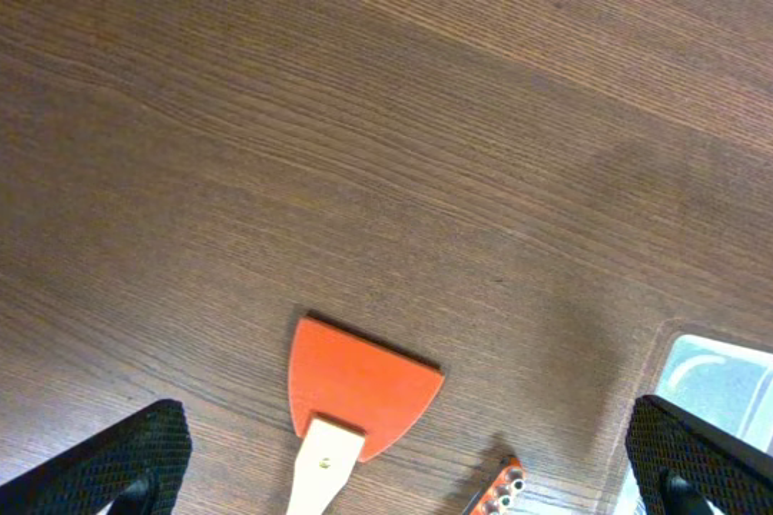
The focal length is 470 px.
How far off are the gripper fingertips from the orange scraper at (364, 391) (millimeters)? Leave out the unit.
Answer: 205
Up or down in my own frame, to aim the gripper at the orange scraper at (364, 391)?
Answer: down
